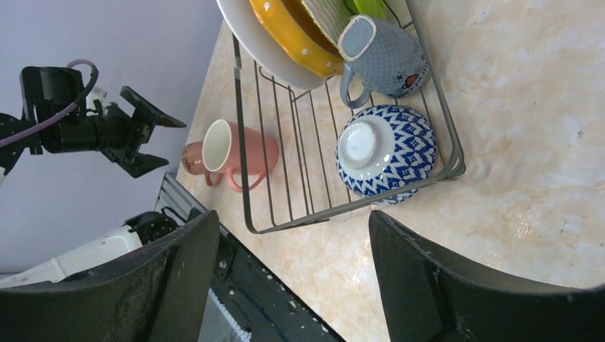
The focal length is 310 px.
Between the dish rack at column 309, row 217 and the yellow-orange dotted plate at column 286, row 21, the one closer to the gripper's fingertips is the dish rack.
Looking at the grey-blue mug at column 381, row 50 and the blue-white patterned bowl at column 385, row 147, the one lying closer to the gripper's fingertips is the blue-white patterned bowl.
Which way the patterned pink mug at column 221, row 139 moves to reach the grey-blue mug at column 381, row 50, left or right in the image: right.
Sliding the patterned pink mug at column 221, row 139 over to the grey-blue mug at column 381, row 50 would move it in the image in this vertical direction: up.
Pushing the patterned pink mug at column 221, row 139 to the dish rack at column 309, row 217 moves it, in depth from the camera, closer
